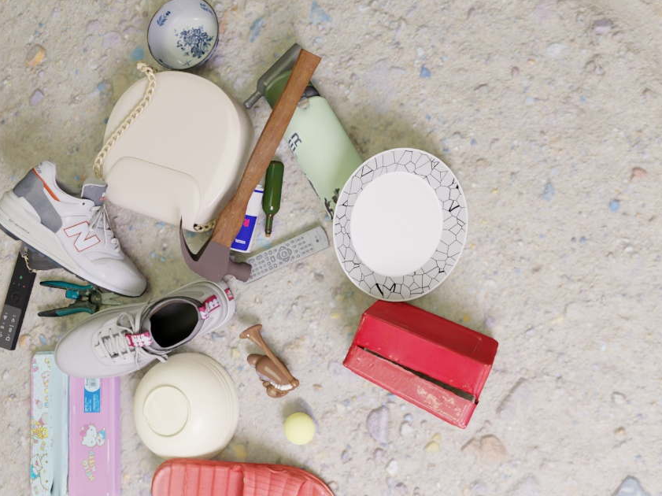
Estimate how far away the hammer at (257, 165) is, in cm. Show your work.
Edges: (299, 50), (224, 277)
Physical size across the view: about 30.9 cm
Size in the image = sqrt((299 - 224)^2 + (277 - 50)^2) = 239 px
Focal length: about 720 px
Depth = focal length * physical size / size in the image = 720 * 30.9 / 239 = 93.1 cm
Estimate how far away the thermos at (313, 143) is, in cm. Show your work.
Edges: (277, 74), (343, 186)
Physical size across the view: about 17.2 cm
Size in the image = sqrt((343 - 277)^2 + (186 - 74)^2) = 130 px
Depth = focal length * physical size / size in the image = 720 * 17.2 / 130 = 95.3 cm
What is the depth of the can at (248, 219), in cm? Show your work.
Edges: (260, 184), (238, 252)
Physical size across the view: about 9.9 cm
Size in the image = sqrt((260 - 238)^2 + (252 - 184)^2) = 71 px
Depth = focal length * physical size / size in the image = 720 * 9.9 / 71 = 100.4 cm
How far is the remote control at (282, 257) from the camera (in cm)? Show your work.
Edges: (245, 282), (329, 243)
Physical size across the view: about 12.6 cm
Size in the image = sqrt((329 - 245)^2 + (282 - 243)^2) = 93 px
Depth = focal length * physical size / size in the image = 720 * 12.6 / 93 = 97.5 cm
